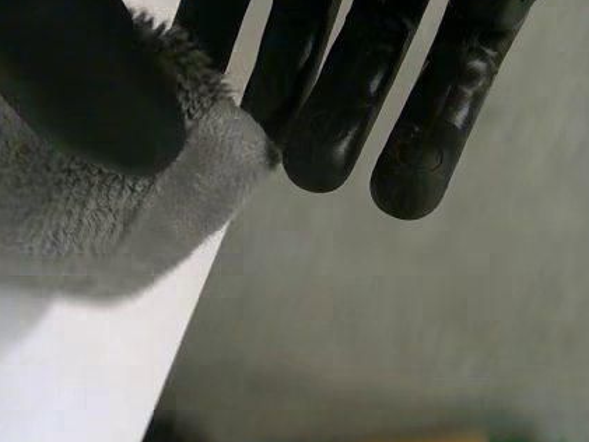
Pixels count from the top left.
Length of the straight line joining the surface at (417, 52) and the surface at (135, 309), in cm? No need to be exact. 46
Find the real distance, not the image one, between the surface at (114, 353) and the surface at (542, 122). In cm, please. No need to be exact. 58
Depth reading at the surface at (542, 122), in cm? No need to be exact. 69
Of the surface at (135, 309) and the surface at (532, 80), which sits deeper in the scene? surface at (532, 80)
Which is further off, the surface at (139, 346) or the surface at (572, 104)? surface at (572, 104)
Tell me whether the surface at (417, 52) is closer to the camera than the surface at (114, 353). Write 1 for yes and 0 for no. 0
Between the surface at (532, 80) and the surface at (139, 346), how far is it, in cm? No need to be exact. 54
